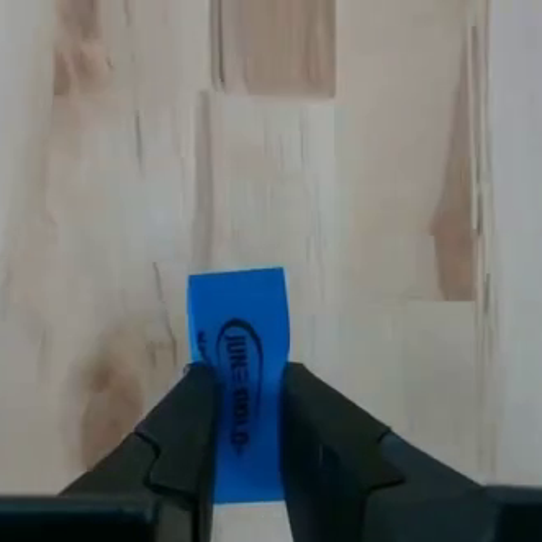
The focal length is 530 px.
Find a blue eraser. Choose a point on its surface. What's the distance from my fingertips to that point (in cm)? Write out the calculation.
Where the fingertips would meet: at (251, 392), depth ≈ 11.0 cm
Blue eraser: at (236, 300), depth ≈ 10.0 cm
Forward = object depth - fingertip depth = 10.0 - 11.0 = -1.0 cm
Right of the fingertips ≈ -0.4 cm
Down from the fingertips ≈ -1.9 cm
Distance = √(forward² + right² + down²) = √((-1.0)² + (-0.4)² + (-1.9)²) = 2.2 cm
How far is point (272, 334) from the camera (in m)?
0.10
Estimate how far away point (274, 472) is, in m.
0.10
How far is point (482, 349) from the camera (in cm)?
15.9
